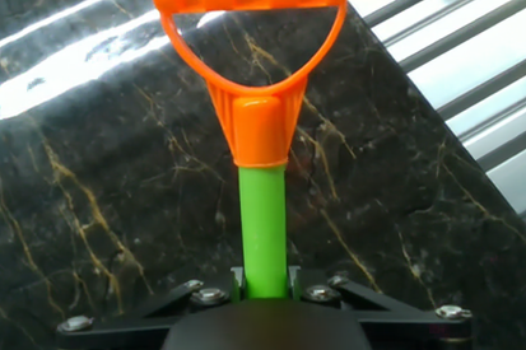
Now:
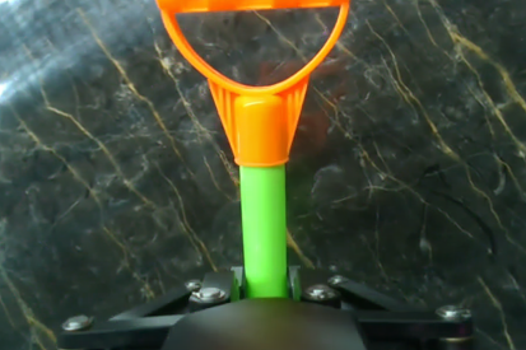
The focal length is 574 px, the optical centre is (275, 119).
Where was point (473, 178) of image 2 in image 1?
hidden
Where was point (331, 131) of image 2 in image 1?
[145, 120]
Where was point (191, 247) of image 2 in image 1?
[4, 224]
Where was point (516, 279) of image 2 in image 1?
[296, 245]
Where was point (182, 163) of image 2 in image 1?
[6, 147]
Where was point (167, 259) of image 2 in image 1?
out of view
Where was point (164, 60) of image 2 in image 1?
[2, 59]
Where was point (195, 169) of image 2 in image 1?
[18, 153]
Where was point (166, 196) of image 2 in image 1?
out of view
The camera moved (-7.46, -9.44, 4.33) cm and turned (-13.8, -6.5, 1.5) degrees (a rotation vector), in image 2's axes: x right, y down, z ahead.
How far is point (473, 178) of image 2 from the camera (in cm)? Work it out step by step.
In image 1: hidden, so can't triangulate
Depth ≈ 31.3 cm
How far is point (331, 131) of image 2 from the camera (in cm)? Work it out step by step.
In image 1: (145, 120)
Lens distortion: small
Without the rotation = (145, 120) rotated by (13.8, 6.5, -1.5) degrees = (208, -17)
Disparity in y = -17 − 131 = -148 px
Pixels from centre = -17 − 119 = -136 px
Depth = (focal length × move down − pixels from centre × move ahead) / disparity = (574 × (-9.44) − (-136) × 4.33) / (-148) = (-5418.56 − (-588.88)) / (-148) = -4829.68 / (-148) = 32.6 cm
